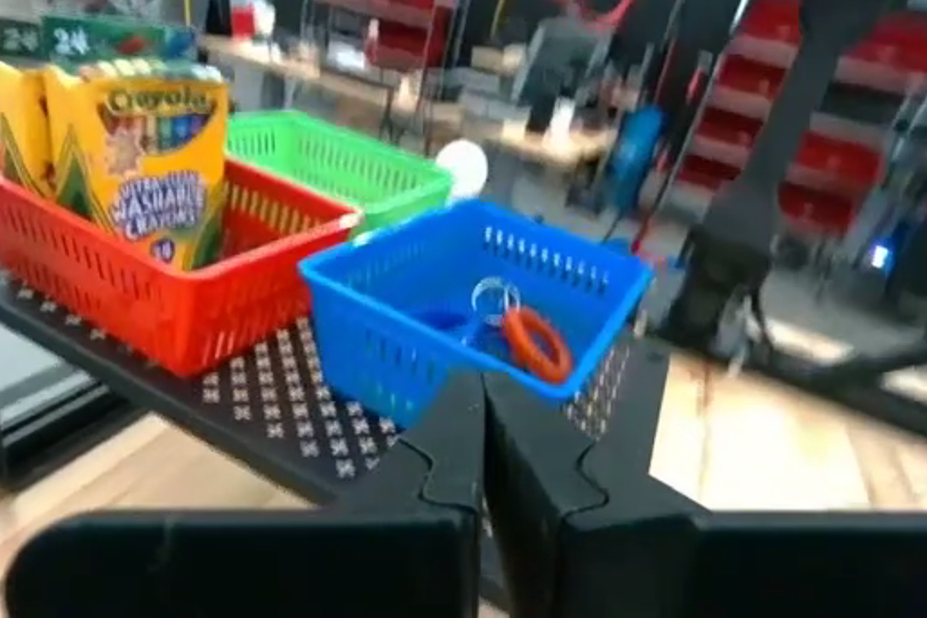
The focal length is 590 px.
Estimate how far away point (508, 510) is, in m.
0.080
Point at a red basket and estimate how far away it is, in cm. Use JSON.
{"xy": [188, 317], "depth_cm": 21.4}
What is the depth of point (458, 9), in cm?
409.2
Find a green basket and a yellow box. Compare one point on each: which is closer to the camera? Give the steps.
Green basket: at (333, 159), depth ≈ 42.1 cm
Yellow box: at (136, 118), depth ≈ 24.8 cm
Comparison: 24.8 < 42.1
Closer: yellow box
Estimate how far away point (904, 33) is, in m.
3.276
